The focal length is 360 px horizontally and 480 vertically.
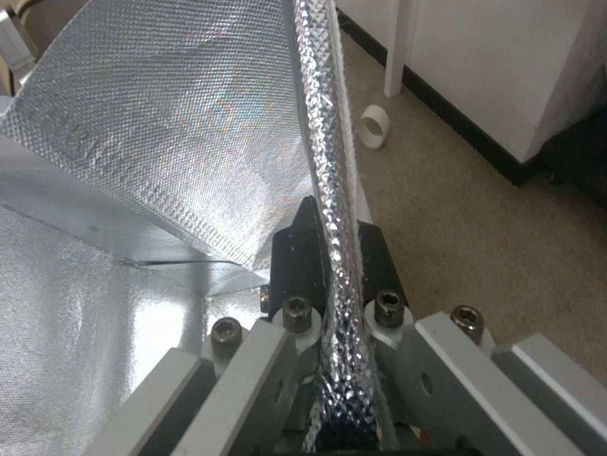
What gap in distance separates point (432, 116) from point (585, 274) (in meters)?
0.507

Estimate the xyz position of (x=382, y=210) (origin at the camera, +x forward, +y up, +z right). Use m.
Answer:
(0.920, 0.033, 0.201)

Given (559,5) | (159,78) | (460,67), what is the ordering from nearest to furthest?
(159,78)
(559,5)
(460,67)

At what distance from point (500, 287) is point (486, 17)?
1.605 ft

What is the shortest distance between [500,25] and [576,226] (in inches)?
15.65

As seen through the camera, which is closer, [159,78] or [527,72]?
[159,78]

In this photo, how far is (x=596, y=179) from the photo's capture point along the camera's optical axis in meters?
0.820

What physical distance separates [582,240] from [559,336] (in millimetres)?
221

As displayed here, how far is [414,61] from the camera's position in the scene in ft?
3.679

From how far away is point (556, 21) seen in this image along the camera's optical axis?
0.744m

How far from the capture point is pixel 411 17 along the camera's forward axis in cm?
107.6

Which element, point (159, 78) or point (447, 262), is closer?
point (159, 78)

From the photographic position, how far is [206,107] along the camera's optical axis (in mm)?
153

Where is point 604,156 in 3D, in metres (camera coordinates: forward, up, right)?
(0.848, 0.125, 0.700)

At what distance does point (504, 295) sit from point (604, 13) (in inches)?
18.13

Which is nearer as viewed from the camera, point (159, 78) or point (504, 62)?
point (159, 78)

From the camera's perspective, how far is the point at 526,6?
0.787m

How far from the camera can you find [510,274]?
0.814 metres

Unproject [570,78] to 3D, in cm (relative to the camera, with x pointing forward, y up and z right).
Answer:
(78.6, 24.5, 58.1)

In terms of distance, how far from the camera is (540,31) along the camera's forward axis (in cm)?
77.6

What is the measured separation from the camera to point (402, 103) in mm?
1136

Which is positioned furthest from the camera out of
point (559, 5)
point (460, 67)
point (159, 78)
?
point (460, 67)

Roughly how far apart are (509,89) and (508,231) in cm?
25.9
